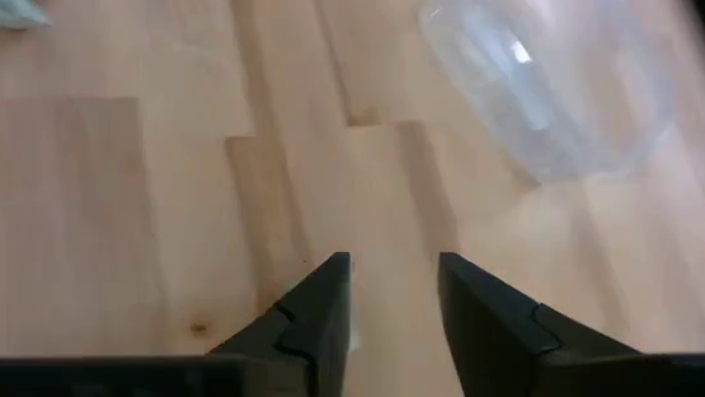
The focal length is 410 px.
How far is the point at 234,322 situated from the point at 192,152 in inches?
2.71

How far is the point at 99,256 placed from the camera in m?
0.15

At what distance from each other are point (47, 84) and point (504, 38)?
0.772 ft

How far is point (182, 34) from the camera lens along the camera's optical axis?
18.0 cm

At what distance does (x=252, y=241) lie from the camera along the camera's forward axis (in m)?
0.17

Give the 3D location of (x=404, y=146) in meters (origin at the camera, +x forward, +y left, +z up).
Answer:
(0.204, -0.026, 0.025)

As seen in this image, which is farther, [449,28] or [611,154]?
[611,154]

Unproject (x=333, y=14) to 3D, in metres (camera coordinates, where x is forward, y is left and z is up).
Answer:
(0.211, 0.010, 0.093)

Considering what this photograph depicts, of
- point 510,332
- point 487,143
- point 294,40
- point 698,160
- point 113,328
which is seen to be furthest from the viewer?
point 698,160

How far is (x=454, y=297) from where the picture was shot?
0.09 metres

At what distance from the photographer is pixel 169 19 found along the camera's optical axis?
179 millimetres

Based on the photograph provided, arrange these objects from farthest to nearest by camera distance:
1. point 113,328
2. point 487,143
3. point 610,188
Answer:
point 610,188 → point 487,143 → point 113,328

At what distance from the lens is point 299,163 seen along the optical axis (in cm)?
18.2

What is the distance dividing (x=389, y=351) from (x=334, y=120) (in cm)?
10.6

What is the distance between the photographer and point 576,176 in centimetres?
24.1

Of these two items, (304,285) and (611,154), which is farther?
(611,154)

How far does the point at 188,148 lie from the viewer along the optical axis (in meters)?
0.17

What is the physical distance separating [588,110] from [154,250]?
0.860 ft

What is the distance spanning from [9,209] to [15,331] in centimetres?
4.0

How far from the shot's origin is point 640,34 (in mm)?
312

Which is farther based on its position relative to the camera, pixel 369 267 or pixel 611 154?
pixel 611 154

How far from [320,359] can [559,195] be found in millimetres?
209

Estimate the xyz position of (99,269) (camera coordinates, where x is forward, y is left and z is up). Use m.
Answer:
(0.145, 0.088, -0.025)
